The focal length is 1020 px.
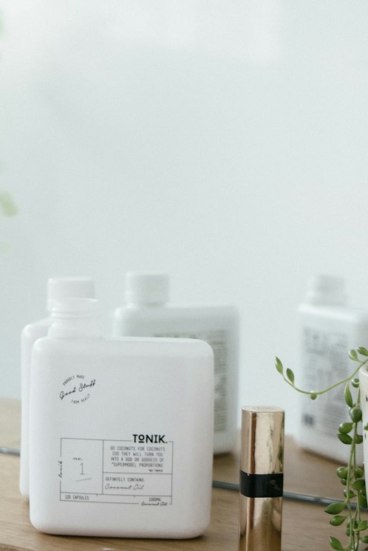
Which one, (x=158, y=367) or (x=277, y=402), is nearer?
(x=158, y=367)

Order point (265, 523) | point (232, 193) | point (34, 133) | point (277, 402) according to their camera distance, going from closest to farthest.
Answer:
point (265, 523) < point (277, 402) < point (232, 193) < point (34, 133)

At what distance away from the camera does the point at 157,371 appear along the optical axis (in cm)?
61

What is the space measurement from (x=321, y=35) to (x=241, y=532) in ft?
2.44

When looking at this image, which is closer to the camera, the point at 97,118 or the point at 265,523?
the point at 265,523

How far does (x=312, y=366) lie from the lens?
893 millimetres

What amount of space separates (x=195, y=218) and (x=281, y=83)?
211 mm

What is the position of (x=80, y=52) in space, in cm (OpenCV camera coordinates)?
(-15, -32, 148)

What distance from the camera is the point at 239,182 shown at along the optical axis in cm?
130

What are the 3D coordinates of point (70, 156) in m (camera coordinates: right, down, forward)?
(-0.17, -0.18, 1.51)

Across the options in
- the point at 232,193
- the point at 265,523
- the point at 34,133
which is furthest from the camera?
the point at 34,133

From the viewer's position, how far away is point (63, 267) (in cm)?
148

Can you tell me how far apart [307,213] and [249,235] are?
9cm

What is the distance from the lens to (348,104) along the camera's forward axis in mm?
1178

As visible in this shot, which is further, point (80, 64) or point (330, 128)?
point (80, 64)

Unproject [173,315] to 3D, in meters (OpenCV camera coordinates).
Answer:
(-0.01, 0.03, 0.86)

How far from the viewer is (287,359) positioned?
1084mm

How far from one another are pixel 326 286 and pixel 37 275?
70cm

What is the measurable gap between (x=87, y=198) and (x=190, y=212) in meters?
0.19

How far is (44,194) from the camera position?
155 cm

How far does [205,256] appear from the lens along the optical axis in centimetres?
131

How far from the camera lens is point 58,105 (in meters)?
1.53

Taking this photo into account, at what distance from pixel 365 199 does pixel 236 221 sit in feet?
0.65
